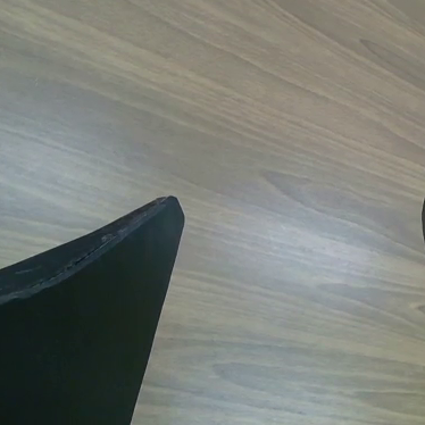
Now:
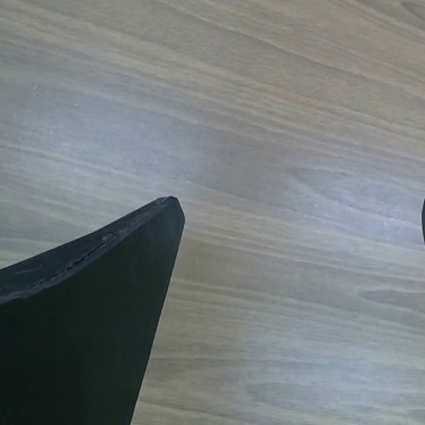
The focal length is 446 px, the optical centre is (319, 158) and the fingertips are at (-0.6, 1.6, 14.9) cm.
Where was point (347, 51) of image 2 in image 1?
[314, 75]
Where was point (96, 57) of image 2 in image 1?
[95, 57]
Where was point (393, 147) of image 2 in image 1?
[349, 159]
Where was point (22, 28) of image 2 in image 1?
[28, 25]
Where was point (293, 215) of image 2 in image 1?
[263, 212]
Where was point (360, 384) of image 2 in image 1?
[315, 367]
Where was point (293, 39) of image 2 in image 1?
[269, 60]
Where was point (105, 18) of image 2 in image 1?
[106, 24]
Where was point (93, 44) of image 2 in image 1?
[94, 46]
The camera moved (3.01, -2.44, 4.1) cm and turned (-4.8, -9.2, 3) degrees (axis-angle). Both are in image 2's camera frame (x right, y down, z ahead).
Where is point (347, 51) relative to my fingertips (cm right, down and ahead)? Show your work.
Match in image 1: (314, 75)
Lens distortion: small
Corrected for the turn = (314, 75) rotated by (4.8, 9.2, -3) degrees = (381, 33)
Shift in x = 381 - 347 = 34 px
Pixels from centre = 381 - 319 = 62 px
Depth = (focal length · move right - pixels from centre · move ahead) / shift = (446 · 3.01 - 62 · 4.1) / 34 = (1342.46 - 254.2) / 34 = 1088.26 / 34 = 32.0 cm
Right of the camera = (x - centre x) · depth / focal length = (347 - 319) · 32.0 / 446 = 2.0 cm
Down from the camera = (y - centre y) · depth / focal length = (51 - 158) · 32.0 / 446 = -7.7 cm
From the fingertips = (right, down, depth) - fingertips = (2.0, -7.7, 32.0) - (-0.6, 1.6, 14.9) = (2.6, -9.3, 17.1) cm
Between the fingers? no
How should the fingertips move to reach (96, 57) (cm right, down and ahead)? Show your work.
Match in image 1: (95, 57)
Lens distortion: small
Corrected for the turn = (95, 57) rotated by (4.8, 9.2, -3) degrees = (169, 34)
Shift in x = 169 - 96 = 73 px
Pixels from centre = 169 - 319 = -150 px
Depth = (focal length · move right - pixels from centre · move ahead) / shift = (446 · 3.01 - (-150) · 4.1) / 73 = (1342.46 - (-615)) / 73 = 1957.46 / 73 = 26.8 cm
Right of the camera = (x - centre x) · depth / focal length = (96 - 319) · 26.8 / 446 = -13.4 cm
Down from the camera = (y - centre y) · depth / focal length = (57 - 158) · 26.8 / 446 = -6.1 cm
From the fingertips = (right, down, depth) - fingertips = (-13.4, -6.1, 26.8) - (-0.6, 1.6, 14.9) = (-12.8, -7.7, 11.9) cm
Between the fingers? no
